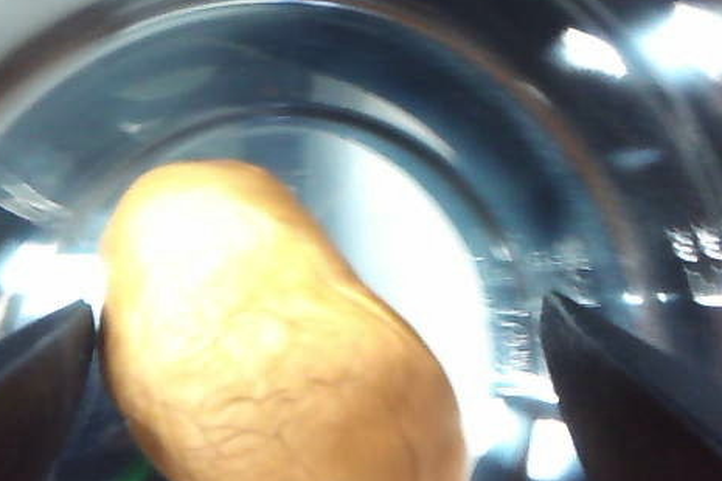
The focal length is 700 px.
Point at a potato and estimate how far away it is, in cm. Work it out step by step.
Location: (269, 384)
Edge pixels: (160, 469), (366, 287)
Span in pixels = √((366 − 160)² + (469 − 287)²) = 275 px
Physical span ≈ 4.3 cm
Distance = focal length × physical span / span in pixels = 700 × 4.3 / 275 = 10.9 cm
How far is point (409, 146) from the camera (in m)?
0.206
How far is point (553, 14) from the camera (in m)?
0.160
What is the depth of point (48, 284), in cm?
16.8
